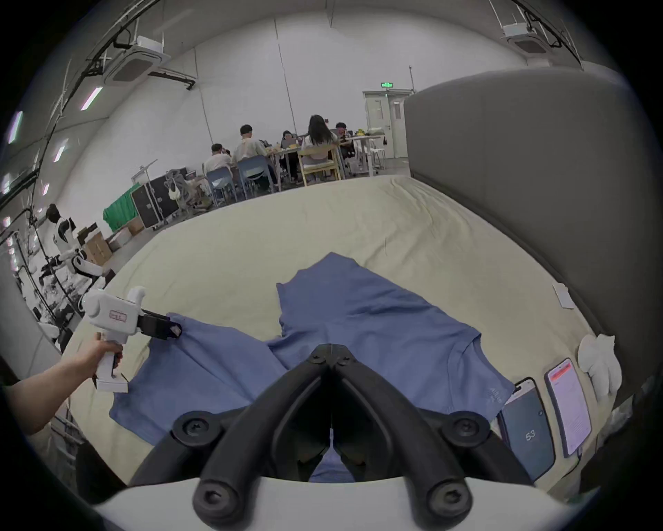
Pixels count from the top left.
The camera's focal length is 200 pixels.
The z-distance from the camera to the spot at 454,213 is 23.4in.
From the spot at 298,251 to the spot at 354,165 it is 145.5in.
The spot at 367,361 sits 10.1in from the camera.
